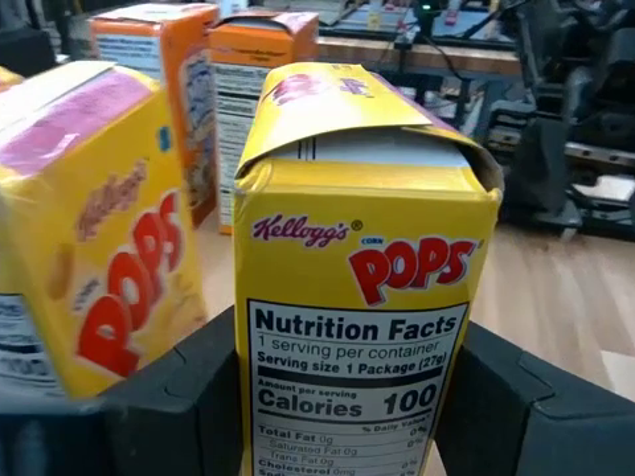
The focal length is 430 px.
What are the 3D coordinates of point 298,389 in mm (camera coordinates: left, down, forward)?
(3, 27, 75)

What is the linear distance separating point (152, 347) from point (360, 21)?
191.0 centimetres

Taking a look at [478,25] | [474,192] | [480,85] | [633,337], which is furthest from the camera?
[478,25]

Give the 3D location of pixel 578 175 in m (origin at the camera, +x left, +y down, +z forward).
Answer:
(-0.228, -0.055, 0.382)

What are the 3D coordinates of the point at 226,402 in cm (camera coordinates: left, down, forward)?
(1.6, 2.8, 7.2)

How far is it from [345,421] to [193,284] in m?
0.097

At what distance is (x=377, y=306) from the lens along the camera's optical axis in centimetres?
6.8

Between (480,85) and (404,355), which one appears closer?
(404,355)

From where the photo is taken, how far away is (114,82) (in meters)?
0.113

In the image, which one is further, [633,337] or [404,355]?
[633,337]

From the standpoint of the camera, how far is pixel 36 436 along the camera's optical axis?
0.035m

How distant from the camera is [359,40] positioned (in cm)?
156.0

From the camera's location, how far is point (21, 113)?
0.300 feet

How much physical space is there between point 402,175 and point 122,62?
0.204m

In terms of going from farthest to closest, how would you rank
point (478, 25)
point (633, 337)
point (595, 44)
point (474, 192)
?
point (478, 25), point (633, 337), point (595, 44), point (474, 192)

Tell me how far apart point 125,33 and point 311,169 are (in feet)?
0.637

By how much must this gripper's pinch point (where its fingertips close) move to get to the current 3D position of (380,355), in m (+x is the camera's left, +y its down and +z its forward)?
(-0.005, 0.000, -0.038)

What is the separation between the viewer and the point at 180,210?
14.4 centimetres

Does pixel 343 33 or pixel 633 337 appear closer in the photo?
pixel 633 337

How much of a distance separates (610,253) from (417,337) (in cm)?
56.8

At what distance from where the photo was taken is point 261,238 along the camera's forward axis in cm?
6.3

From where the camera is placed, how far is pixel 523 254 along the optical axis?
0.518m

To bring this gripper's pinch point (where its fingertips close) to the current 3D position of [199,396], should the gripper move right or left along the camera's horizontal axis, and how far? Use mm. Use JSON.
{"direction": "left", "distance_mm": 22}

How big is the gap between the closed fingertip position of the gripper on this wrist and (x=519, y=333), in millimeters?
363

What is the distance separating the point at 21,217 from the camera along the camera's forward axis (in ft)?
0.247

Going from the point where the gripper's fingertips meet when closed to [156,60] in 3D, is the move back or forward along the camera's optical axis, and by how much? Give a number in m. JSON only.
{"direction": "forward", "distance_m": 0.101}

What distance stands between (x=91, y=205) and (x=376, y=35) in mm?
1683
